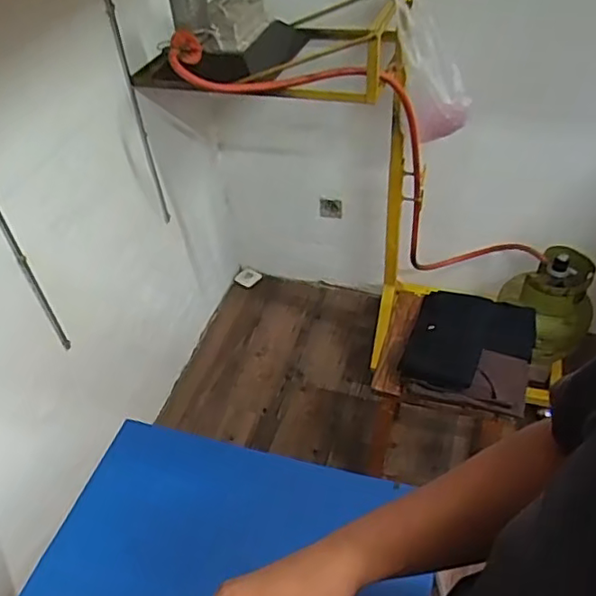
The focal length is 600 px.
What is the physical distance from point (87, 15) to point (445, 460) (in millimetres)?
1479

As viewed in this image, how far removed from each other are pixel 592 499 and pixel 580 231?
1.599 metres

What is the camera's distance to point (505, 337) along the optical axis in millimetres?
1300

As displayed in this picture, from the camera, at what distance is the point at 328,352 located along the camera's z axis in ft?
6.534

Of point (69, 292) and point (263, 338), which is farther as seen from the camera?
point (263, 338)

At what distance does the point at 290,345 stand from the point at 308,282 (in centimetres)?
31.2

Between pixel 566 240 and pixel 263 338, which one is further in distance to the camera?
pixel 263 338

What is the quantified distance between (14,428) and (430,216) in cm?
121.7

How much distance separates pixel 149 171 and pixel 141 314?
0.380 metres

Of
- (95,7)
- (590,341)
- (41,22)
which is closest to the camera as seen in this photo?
(41,22)

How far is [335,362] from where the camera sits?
1963 mm

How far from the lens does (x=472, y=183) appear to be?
166.3 cm

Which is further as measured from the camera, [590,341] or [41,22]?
[590,341]

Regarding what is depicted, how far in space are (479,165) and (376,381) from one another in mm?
693

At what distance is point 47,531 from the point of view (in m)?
1.354

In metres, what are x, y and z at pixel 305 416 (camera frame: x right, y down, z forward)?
(0.022, 0.368, 1.843)

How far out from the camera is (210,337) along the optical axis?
206.6 centimetres

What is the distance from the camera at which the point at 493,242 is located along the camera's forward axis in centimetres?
185.5

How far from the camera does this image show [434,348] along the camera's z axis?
1261 mm

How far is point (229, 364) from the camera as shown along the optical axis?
6.448 ft

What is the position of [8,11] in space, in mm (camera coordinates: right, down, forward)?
(-486, -481, 1012)

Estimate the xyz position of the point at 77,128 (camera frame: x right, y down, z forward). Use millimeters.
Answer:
(-475, -364, 1290)

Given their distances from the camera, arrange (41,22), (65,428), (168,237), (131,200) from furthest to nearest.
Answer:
(168,237) > (131,200) > (65,428) > (41,22)
